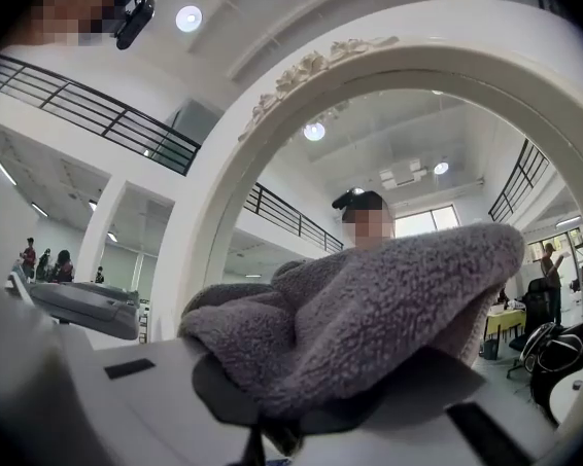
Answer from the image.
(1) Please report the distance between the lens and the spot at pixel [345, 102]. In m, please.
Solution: 0.218 m
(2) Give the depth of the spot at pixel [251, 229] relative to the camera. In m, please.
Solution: 3.037 m
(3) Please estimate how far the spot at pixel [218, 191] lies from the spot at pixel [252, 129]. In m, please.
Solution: 0.132 m
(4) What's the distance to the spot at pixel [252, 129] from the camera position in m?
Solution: 0.256 m
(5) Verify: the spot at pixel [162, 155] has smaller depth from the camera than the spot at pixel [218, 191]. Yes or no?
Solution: no
